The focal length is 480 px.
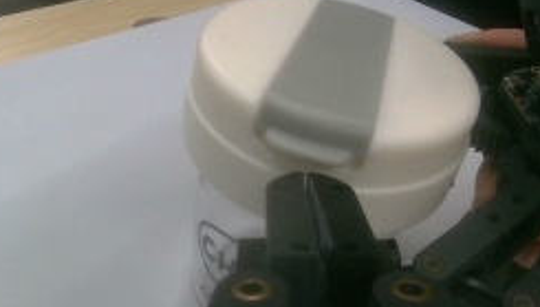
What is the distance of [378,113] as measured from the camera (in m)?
0.114

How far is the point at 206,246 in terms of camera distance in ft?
0.512

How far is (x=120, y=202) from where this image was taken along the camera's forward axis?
237 mm

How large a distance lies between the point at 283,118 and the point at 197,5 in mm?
406

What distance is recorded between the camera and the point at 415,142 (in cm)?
11.2

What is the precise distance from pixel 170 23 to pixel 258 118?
0.308 m

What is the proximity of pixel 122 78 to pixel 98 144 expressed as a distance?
69 millimetres

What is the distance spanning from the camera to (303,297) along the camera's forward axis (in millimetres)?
75

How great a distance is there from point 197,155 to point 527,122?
98 millimetres

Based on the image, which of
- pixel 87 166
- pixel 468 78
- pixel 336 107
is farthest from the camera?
pixel 87 166

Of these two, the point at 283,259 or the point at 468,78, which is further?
the point at 468,78

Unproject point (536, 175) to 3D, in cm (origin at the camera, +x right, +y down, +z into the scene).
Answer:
(7.5, 0.6, 13.5)

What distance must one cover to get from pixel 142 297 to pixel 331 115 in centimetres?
13.2

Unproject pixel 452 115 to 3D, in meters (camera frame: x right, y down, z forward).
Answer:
(0.045, -0.009, 0.120)

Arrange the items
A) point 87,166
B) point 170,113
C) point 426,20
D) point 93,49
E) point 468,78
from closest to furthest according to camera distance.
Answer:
1. point 468,78
2. point 87,166
3. point 170,113
4. point 93,49
5. point 426,20

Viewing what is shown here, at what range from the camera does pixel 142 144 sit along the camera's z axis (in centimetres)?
27.3

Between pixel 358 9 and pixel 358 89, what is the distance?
52 millimetres

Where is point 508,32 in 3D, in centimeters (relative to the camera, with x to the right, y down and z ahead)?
(8.9, -4.5, 18.3)

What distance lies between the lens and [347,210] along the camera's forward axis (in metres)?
0.085

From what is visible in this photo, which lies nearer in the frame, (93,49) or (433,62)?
(433,62)

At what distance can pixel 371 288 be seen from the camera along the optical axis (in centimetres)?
7.6

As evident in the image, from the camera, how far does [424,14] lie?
0.510m

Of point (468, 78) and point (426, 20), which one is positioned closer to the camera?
point (468, 78)
